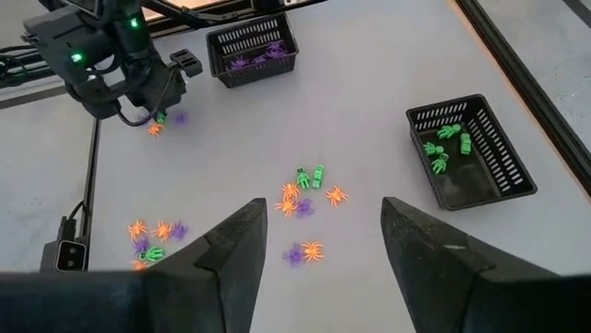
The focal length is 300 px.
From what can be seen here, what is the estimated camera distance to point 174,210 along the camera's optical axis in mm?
475

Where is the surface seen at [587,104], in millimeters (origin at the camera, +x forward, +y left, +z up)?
(1233, -1224, 254)

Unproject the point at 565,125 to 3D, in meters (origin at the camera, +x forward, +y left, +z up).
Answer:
(0.437, -0.402, 0.059)

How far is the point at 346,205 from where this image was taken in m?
0.445

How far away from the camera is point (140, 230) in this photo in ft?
1.530

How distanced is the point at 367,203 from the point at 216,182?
238 mm

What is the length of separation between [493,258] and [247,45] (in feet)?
1.955

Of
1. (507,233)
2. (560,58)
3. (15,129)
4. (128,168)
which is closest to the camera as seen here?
(507,233)

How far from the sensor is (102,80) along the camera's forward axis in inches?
15.45

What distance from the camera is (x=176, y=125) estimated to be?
0.545 metres

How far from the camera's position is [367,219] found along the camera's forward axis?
43.3 centimetres

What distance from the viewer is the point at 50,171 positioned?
1.765 feet

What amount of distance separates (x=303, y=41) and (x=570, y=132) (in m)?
0.459

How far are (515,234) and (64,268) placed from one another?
0.616 metres

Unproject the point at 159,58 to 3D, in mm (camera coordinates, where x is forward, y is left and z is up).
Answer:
(436, 194, 156)

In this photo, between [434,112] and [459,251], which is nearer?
[459,251]

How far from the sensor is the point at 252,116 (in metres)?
0.532

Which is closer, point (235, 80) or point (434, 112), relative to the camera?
point (434, 112)

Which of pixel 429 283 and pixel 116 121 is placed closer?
pixel 429 283

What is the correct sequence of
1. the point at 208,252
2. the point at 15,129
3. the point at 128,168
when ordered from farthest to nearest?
1. the point at 15,129
2. the point at 128,168
3. the point at 208,252

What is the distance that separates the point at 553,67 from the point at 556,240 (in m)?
1.364

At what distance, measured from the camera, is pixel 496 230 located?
1.322ft

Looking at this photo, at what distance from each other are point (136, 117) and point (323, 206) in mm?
389
